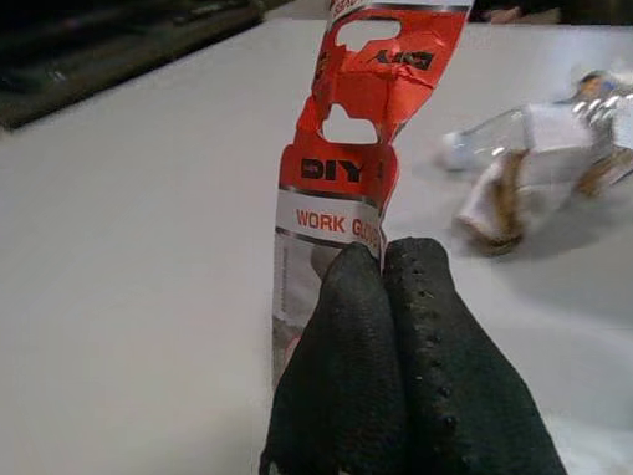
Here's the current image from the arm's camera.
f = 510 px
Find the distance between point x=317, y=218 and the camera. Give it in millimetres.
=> around 121 mm
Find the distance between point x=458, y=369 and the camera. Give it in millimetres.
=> around 62 mm
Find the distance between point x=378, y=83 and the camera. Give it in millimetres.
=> around 101 mm
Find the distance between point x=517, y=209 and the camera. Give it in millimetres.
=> around 288 mm
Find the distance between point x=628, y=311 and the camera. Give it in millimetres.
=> around 259 mm
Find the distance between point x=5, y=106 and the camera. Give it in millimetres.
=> around 856 mm
